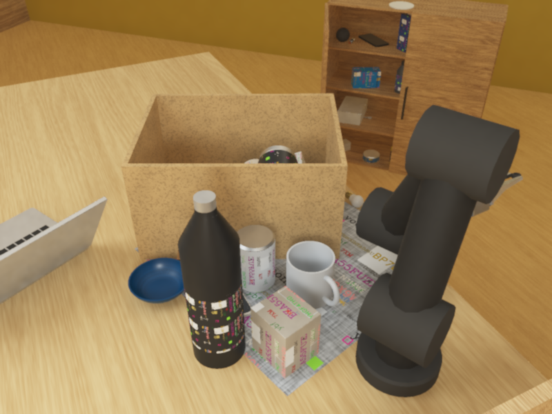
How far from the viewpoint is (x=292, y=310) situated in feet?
2.750

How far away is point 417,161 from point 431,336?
0.245m

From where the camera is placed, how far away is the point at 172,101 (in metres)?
1.188

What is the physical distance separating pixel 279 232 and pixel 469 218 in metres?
0.406

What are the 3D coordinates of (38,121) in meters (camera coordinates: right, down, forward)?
(-0.688, -0.247, 1.554)

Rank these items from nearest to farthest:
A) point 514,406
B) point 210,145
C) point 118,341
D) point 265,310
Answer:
point 514,406
point 265,310
point 118,341
point 210,145

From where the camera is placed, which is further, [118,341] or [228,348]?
[118,341]

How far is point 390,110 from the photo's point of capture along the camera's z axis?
2.771 m

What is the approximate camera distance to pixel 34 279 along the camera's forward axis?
1013 mm

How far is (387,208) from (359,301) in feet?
0.627

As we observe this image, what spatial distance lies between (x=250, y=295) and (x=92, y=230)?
1.085ft

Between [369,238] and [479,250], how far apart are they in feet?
4.659

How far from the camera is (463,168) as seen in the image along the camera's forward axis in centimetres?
66.6

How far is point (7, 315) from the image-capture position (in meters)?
0.961

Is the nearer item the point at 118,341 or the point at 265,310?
the point at 265,310

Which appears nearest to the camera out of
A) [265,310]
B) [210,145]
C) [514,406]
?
[514,406]

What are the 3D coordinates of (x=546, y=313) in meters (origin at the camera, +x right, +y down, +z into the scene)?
(0.979, 0.385, 1.940)

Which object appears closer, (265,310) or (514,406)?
(514,406)

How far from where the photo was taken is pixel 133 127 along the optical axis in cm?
152.2

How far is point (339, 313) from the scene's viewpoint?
37.87 inches

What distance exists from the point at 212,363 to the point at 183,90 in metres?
1.082

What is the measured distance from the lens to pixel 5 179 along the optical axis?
4.312 ft

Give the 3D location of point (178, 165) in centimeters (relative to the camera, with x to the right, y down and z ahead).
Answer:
(-17.3, -7.4, 95.1)
